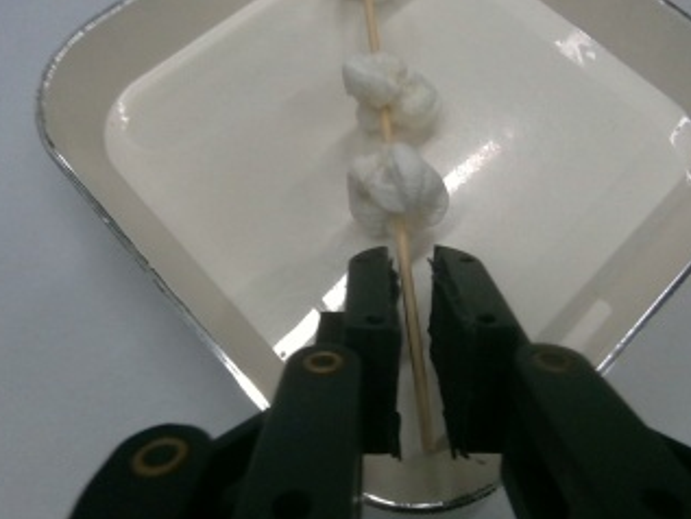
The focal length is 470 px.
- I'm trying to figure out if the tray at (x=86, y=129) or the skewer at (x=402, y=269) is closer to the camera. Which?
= skewer
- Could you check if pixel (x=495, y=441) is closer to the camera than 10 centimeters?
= Yes.
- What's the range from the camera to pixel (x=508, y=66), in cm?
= 14.2
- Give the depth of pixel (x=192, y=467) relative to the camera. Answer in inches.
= 2.2
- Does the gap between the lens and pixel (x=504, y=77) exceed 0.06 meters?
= Yes.
